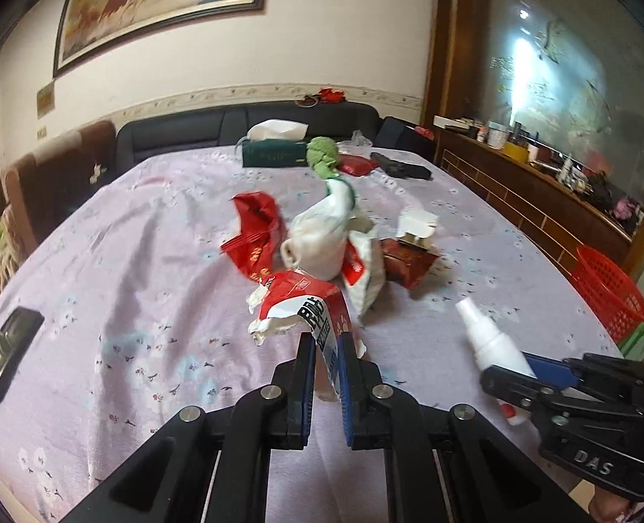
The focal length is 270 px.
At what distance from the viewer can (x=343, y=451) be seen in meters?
0.128

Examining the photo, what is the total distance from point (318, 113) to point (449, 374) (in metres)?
1.628

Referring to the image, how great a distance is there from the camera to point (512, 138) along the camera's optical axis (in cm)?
80.4

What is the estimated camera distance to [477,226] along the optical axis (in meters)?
0.401

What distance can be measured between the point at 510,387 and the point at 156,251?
362 millimetres

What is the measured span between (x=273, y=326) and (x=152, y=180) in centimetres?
55.1

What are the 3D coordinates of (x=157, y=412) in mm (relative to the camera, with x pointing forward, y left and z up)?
(131, 112, -100)

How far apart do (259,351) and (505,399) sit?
172 mm

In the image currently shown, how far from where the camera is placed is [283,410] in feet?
0.234

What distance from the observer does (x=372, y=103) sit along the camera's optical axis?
1.618 metres

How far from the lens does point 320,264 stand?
227 millimetres

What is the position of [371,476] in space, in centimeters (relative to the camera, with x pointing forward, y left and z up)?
(11.3, -2.8, -12.4)

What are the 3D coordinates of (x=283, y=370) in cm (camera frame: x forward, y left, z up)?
(9.0, 1.4, -4.0)

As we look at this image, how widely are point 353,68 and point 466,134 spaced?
0.981 meters

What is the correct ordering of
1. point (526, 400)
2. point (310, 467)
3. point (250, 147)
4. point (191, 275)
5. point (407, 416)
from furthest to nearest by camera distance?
point (250, 147) > point (191, 275) > point (310, 467) > point (526, 400) > point (407, 416)

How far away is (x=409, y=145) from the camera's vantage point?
132.0cm

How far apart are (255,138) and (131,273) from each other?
435 mm

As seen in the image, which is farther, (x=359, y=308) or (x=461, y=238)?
(x=461, y=238)

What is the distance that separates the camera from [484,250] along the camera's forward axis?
0.334m

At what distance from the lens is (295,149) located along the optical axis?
0.539m

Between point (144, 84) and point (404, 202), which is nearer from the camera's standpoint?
point (404, 202)

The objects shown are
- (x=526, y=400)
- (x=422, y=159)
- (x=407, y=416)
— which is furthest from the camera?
(x=422, y=159)

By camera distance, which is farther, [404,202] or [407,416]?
[404,202]
